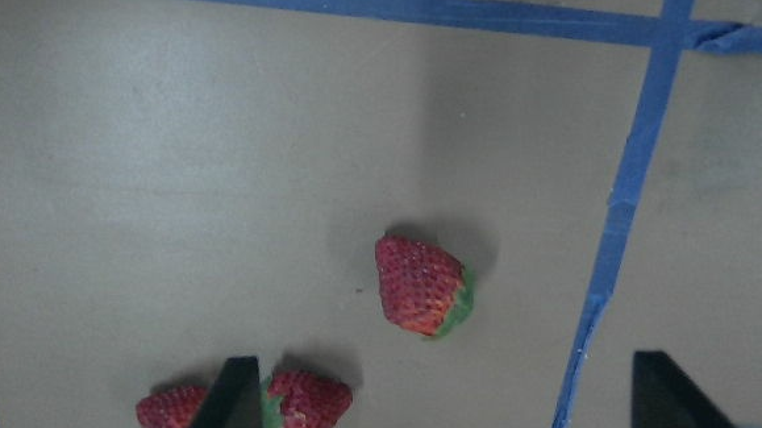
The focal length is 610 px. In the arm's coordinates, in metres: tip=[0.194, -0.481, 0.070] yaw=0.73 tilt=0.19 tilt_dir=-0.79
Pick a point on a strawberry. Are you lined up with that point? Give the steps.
Strawberry: pixel (424, 283)
Spot straight below the gripper: (431, 281)
Gap right in the picture ≈ -0.003 m
Gap up in the picture ≈ -0.001 m
Picture right, in the arm's axes = (cos(yaw), sin(yaw)) = (cos(0.73), sin(0.73)) = (0.745, 0.667)
Picture up, in the arm's axes = (-sin(yaw), cos(yaw)) = (-0.667, 0.745)
Move = gap right × picture right + gap up × picture up = -0.003 × (0.745, 0.667) + (-0.001) × (-0.667, 0.745) = (-0.002, -0.003) m
Target = tip + move = (0.194, -0.481) + (-0.002, -0.003) = (0.192, -0.484) m
Length of the move = √((-0.002)² + (-0.003)²) = 0.004 m
Lined up (within 0.02 m)? 0.004 < 0.02, so yes
